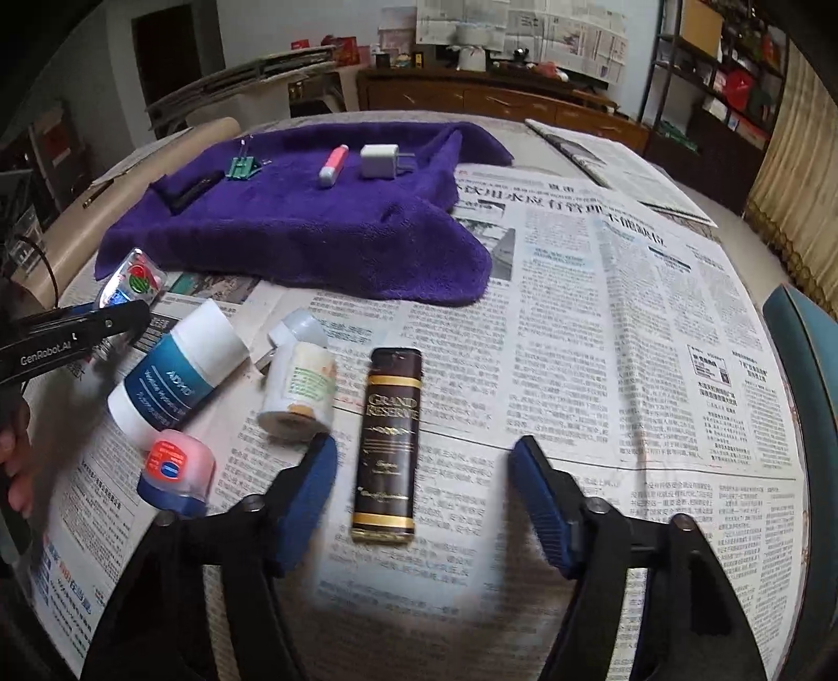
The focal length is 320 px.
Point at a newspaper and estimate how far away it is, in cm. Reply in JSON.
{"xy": [615, 339], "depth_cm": 15.2}
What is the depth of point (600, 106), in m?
1.29
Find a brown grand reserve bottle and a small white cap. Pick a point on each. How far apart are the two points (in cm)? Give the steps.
Brown grand reserve bottle: pixel (388, 450), depth ≈ 11.2 cm
Small white cap: pixel (205, 337), depth ≈ 11.5 cm
Gap in the image plane ≈ 9.1 cm
Depth gap = 11.5 − 11.2 = 0.3 cm
Total distance = √(gap in the image plane² + depth gap²) = √(9.1² + 0.3²) = 9.1 cm
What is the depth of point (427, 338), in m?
0.15
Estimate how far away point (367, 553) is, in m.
0.10
